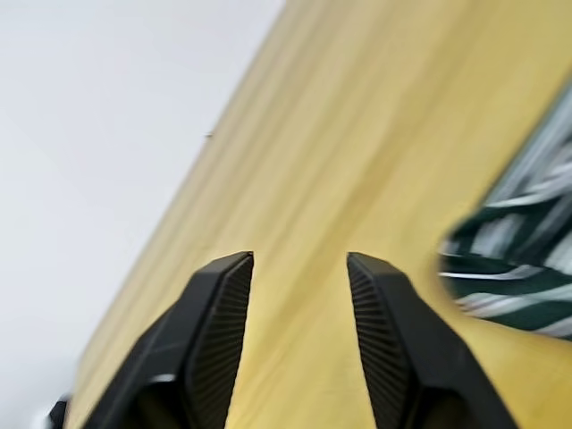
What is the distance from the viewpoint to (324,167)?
0.300 metres

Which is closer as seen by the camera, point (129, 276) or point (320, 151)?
point (320, 151)

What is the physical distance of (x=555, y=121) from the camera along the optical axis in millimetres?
158

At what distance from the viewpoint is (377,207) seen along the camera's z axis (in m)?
0.226

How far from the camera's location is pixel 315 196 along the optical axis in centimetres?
29.1

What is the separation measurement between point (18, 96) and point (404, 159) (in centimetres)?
63.0

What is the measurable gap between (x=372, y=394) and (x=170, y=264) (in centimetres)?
49.6

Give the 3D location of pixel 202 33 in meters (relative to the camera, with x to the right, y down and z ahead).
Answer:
(-0.176, -0.399, 0.544)

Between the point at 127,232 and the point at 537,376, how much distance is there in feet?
2.303

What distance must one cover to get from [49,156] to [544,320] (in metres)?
0.711

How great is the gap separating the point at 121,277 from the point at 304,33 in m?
0.665

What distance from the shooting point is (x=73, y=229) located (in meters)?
0.572

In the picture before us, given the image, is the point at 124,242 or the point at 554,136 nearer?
the point at 554,136

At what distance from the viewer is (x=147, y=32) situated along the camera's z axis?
1.650ft

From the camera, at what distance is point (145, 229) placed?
0.638m

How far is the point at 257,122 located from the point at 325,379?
42.3cm

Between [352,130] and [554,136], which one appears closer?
[554,136]

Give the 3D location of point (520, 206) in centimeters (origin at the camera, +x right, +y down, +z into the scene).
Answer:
(13.1, -1.5, 15.4)

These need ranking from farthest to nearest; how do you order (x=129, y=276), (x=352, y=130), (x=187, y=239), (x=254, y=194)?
(x=129, y=276) → (x=187, y=239) → (x=254, y=194) → (x=352, y=130)

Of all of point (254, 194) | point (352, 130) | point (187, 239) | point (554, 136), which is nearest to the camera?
point (554, 136)

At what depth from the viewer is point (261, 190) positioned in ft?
1.248

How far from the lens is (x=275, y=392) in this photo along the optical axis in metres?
0.220

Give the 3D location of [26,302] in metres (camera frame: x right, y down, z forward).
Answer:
(-0.574, 0.153, 0.583)
